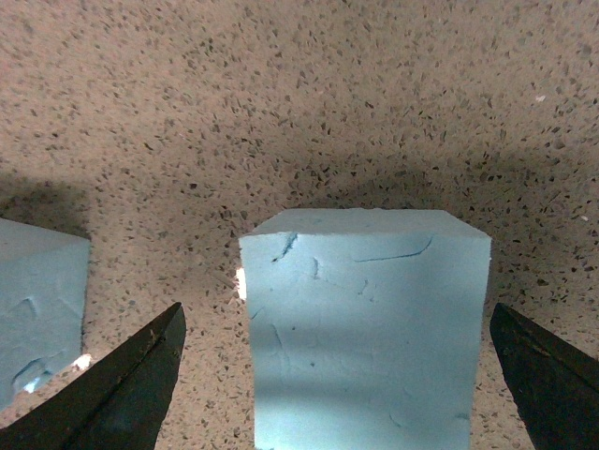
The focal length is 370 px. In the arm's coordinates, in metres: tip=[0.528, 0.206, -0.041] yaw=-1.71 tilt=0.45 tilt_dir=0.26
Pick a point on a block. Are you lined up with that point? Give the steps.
Block: pixel (367, 297)
Spot straight below the gripper: (329, 313)
Error right in the picture ≈ 0.010 m
Error up in the picture ≈ 0.009 m
Picture right, in the arm's axes = (cos(yaw), sin(yaw)) = (cos(-1.71), sin(-1.71)) = (-0.139, -0.990)
Picture up, in the arm's axes = (-sin(yaw), cos(yaw)) = (0.990, -0.139)
Move = error right · picture right + error up · picture up = 0.010 · (-0.139, -0.990) + 0.009 · (0.990, -0.139) = (0.008, -0.011) m
Goal = tip + move = (0.528, 0.206) + (0.008, -0.011) = (0.536, 0.195) m
Length of the move = √(0.008² + (-0.011)²) = 0.014 m
Lined up (within 0.02 m)? 0.014 < 0.02, so yes
